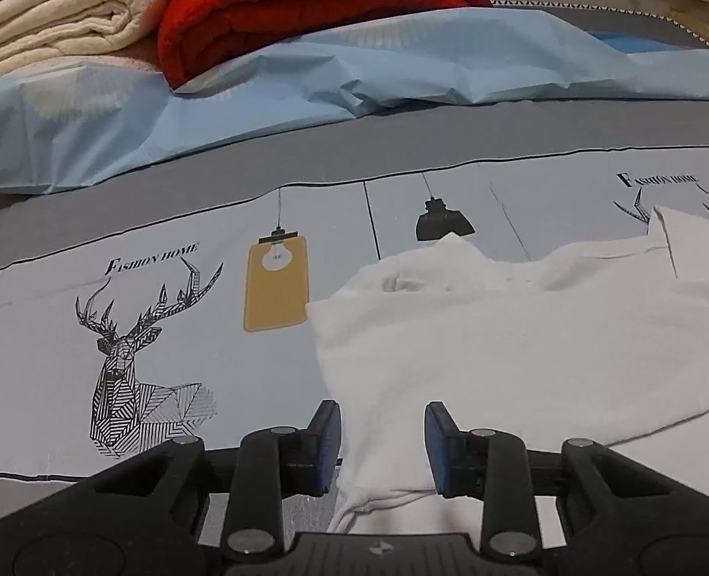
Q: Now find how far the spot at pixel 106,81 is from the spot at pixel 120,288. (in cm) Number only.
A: 40.0
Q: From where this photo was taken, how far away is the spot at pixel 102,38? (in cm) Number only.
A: 60.3
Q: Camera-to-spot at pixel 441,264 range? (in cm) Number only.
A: 39.6
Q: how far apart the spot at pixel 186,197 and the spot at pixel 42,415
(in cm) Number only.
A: 32.7
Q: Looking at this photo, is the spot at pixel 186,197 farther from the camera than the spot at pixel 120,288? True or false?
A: True
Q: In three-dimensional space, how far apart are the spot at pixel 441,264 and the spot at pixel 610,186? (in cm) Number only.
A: 24.7
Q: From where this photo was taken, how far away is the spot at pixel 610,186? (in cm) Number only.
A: 45.2
